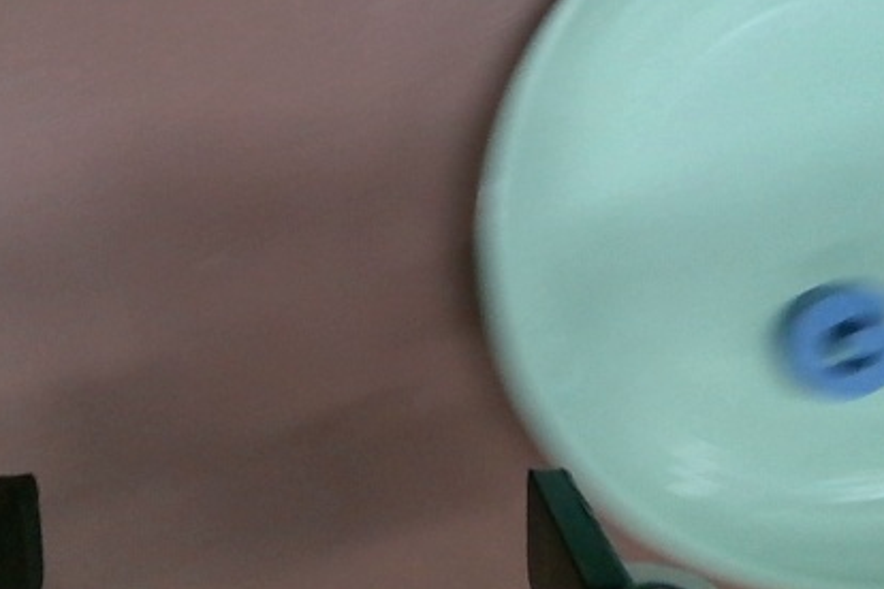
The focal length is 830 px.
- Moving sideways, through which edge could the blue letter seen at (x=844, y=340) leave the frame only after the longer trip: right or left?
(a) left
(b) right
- a
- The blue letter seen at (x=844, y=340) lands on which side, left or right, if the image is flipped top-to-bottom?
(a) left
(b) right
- b
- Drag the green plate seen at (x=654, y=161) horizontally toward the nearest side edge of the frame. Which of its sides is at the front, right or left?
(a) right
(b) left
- a
